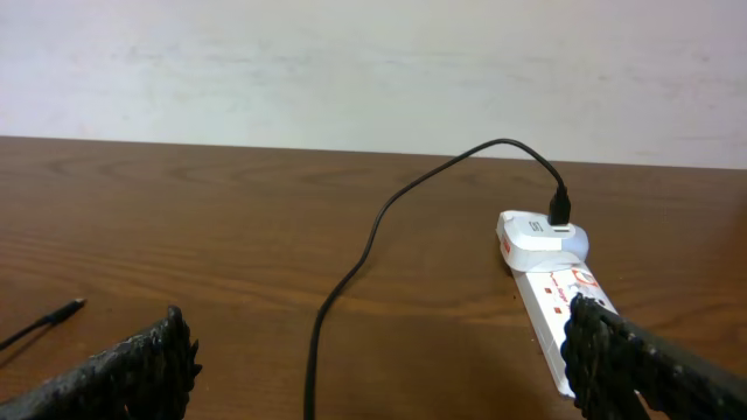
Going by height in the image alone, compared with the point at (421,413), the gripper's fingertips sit higher.
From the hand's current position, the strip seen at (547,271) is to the right.
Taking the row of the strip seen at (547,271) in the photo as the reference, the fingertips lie below it.
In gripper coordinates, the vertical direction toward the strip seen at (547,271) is down.
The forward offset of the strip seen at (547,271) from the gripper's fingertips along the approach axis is 0.206 m.
